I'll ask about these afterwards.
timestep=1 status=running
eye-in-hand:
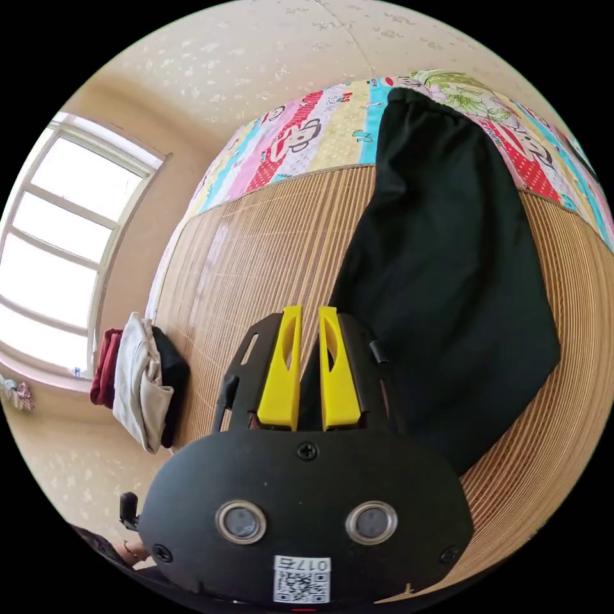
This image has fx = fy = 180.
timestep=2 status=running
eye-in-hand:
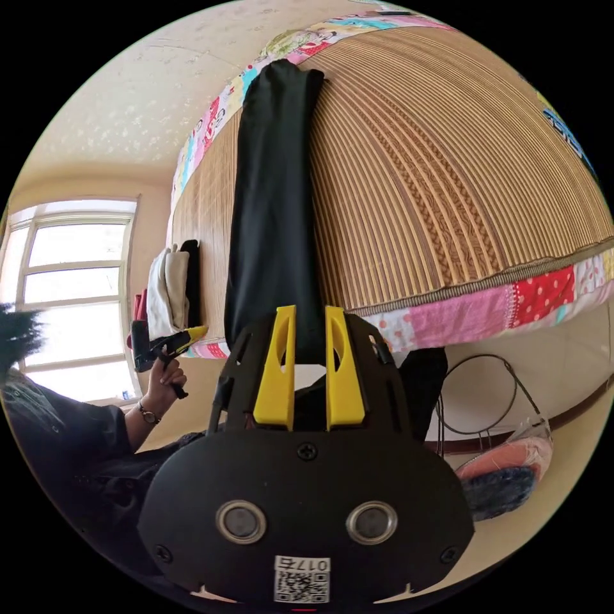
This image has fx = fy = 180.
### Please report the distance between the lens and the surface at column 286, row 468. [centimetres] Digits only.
4.0

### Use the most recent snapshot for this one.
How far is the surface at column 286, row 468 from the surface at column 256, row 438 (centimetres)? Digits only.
1.3

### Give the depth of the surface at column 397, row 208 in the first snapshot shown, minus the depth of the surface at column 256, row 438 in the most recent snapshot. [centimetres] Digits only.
12.9

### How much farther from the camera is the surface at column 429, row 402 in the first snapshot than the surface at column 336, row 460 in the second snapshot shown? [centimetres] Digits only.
9.0

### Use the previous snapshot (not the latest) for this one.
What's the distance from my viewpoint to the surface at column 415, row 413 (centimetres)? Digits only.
13.5

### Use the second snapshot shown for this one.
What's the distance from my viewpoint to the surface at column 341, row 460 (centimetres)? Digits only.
4.2

